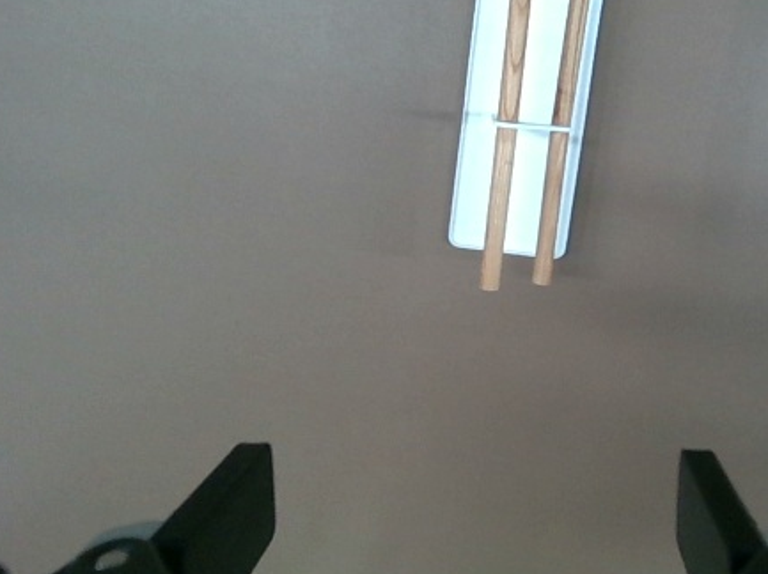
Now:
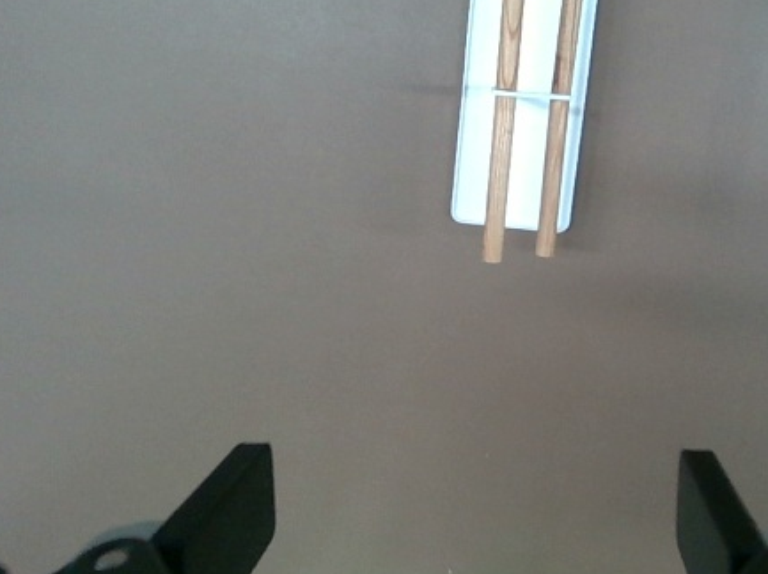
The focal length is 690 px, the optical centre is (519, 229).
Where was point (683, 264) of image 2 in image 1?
[677, 292]
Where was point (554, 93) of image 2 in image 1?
[554, 124]
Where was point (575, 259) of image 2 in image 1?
[571, 286]
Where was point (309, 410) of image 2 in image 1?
[302, 429]
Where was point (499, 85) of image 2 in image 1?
[500, 117]
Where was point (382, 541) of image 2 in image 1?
[371, 562]
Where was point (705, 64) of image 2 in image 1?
[702, 97]
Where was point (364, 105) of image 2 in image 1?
[365, 129]
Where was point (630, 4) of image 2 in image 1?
[630, 36]
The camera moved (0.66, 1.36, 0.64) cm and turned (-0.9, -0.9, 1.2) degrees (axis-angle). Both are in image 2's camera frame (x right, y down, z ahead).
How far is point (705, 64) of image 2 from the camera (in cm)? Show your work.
In image 1: (702, 97)
Lens distortion: small
Without the rotation = (702, 97) rotated by (0.9, 0.9, -1.2) degrees = (711, 81)
Parallax in y = 81 - 64 = 17 px
Pixels from centre = 81 - 229 = -148 px
Depth = (focal length * move down - pixels from centre * move ahead) / parallax = (690 * 1.36 - (-148) * 0.64) / 17 = (938.4 - (-94.72)) / 17 = 1033.12 / 17 = 60.8 cm
